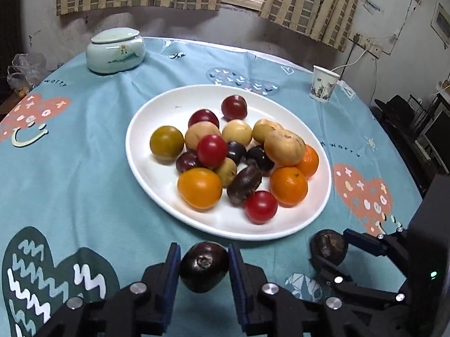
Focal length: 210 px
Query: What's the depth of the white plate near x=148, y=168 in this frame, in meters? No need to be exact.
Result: 0.22 meters
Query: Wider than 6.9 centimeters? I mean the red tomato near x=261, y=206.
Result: no
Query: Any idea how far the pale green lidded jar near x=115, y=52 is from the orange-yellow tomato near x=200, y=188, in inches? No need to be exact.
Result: 14 inches
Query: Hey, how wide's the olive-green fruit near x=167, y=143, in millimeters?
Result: 37 millimeters
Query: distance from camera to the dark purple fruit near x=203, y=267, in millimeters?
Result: 110 millimeters
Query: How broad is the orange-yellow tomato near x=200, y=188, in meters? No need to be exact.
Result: 0.04 meters
